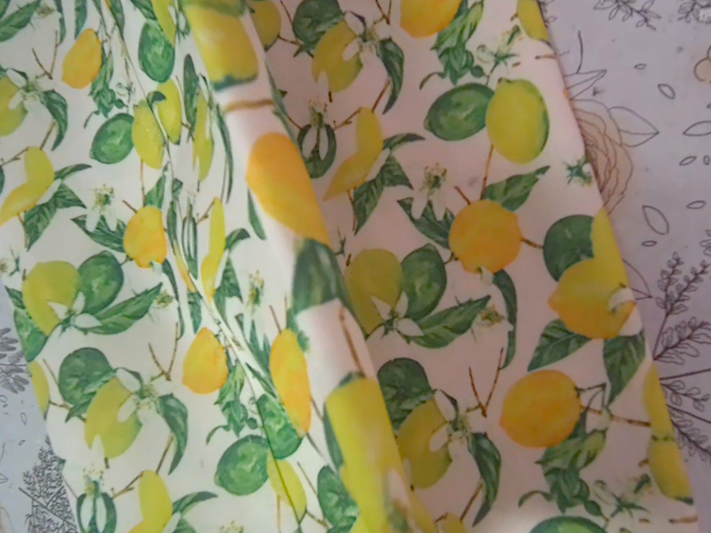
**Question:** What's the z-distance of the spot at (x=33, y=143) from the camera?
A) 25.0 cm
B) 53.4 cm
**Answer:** A)

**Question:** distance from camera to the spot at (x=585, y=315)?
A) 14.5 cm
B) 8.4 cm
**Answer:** A)

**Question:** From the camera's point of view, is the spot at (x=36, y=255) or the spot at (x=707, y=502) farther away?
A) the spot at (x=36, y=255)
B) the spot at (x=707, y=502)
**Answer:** A)

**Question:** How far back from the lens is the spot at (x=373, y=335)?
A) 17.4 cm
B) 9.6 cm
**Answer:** A)

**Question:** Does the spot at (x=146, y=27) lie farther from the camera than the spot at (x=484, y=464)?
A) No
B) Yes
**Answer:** B)

